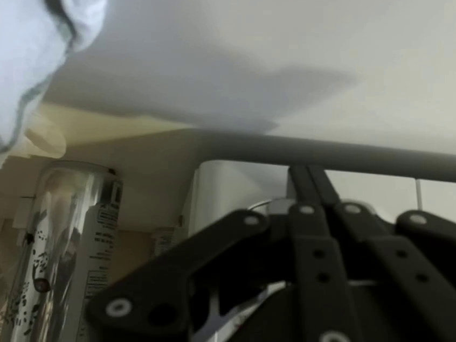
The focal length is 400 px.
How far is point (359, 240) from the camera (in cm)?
10.8
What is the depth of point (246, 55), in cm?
12.5
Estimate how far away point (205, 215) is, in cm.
17.4
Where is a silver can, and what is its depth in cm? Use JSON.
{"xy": [62, 275], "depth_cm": 22.7}
